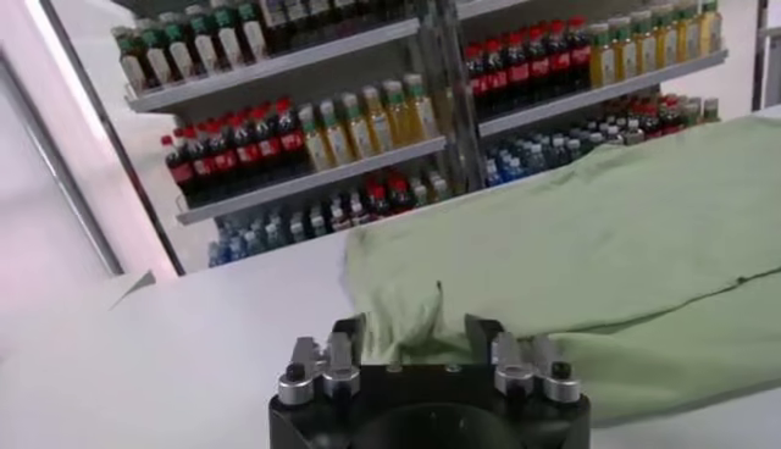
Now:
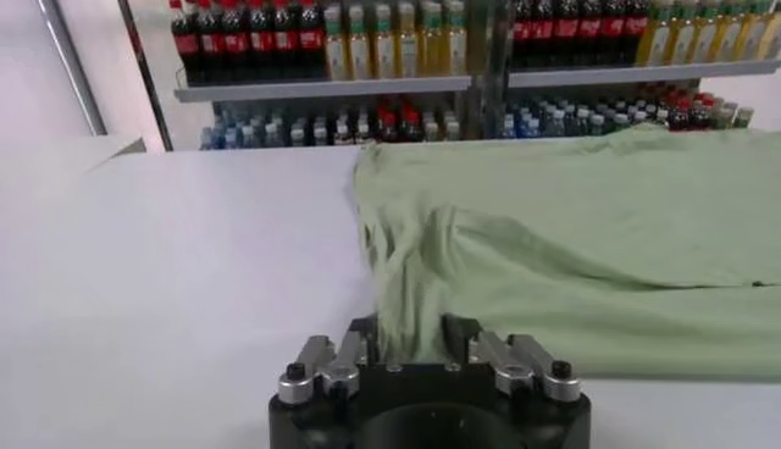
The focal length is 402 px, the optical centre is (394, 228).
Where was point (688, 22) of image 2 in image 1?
[628, 40]
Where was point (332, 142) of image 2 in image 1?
[330, 227]
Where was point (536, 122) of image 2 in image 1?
[517, 161]
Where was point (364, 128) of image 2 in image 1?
[357, 207]
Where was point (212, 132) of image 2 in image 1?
[218, 245]
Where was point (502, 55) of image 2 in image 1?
[467, 110]
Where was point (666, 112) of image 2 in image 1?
[637, 121]
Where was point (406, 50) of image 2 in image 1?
[380, 128]
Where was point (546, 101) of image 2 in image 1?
[521, 139]
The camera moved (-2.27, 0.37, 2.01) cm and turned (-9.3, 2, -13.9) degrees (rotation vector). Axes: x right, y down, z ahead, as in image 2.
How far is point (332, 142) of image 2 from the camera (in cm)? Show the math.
Same point in image 1: (330, 227)
Lens distortion: small
Corrected for the turn = (330, 227) rotated by (9.3, -2, 13.9) degrees = (325, 144)
Parallax in x = 325 - 332 = -7 px, too small to triangulate
Estimated depth ≈ 133.1 cm
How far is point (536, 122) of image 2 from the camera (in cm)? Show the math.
Same point in image 1: (517, 161)
Lens distortion: small
Corrected for the turn = (517, 161) rotated by (9.3, -2, 13.9) degrees = (527, 124)
Parallax in x = 527 - 536 = -9 px, too small to triangulate
Estimated depth ≈ 132.3 cm
